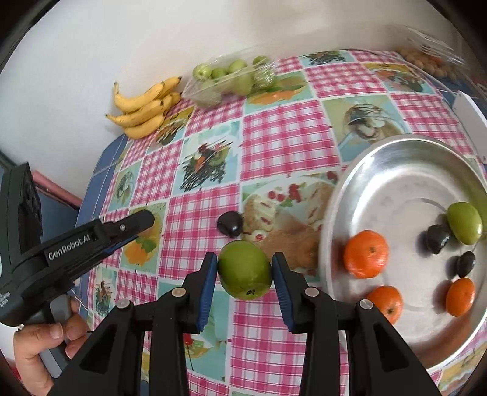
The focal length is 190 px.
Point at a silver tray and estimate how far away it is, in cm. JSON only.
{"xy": [399, 187], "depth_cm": 14.5}
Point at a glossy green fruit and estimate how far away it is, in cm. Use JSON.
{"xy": [244, 267], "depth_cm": 11.1}
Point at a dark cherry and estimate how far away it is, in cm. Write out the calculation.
Pixel: (230, 221)
Opposite edges: (216, 224), (243, 224)
Apparent span = 243 - 216 = 27 px
True span: about 2.9 cm
Distance = focal length * true span / apparent span = 190 * 2.9 / 27 = 20.4 cm
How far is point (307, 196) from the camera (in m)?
0.19
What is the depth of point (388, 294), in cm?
10.2
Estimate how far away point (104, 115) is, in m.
0.48
